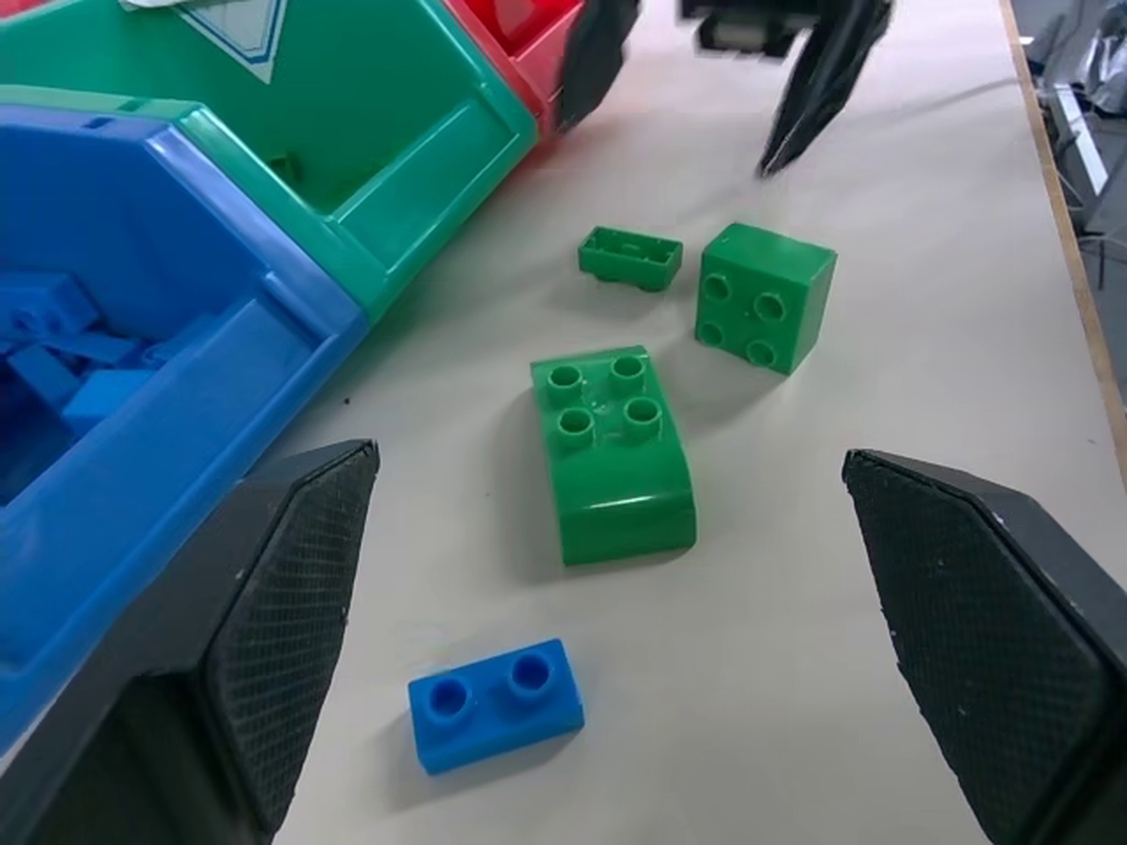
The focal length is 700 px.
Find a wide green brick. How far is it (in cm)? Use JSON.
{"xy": [613, 453], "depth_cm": 16.3}
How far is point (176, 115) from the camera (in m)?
0.17
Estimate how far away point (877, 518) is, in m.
0.10
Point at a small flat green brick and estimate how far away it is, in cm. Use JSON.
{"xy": [627, 256], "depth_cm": 23.4}
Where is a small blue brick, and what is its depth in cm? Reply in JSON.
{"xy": [497, 705], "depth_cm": 13.1}
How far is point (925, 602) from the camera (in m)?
0.08
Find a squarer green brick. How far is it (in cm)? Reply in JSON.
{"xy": [763, 293], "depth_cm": 19.0}
